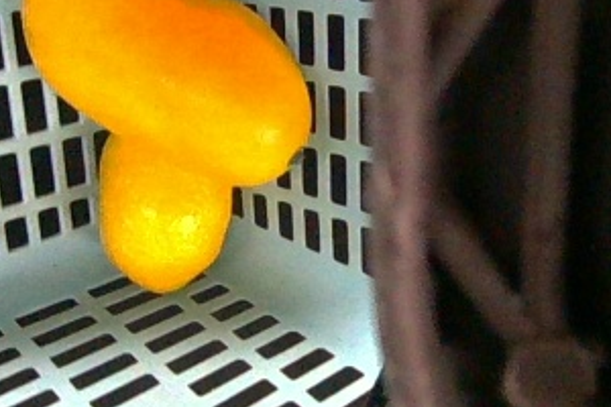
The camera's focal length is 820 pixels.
**will need to grip the lemon at 163,212, how wide is it**
About 2.0 inches

**Where along the depth axis is the lemon at 163,212, counting from the camera?**
About 12.1 inches

**Depth of the mango at 165,62 from the viewer?**
About 10.8 inches

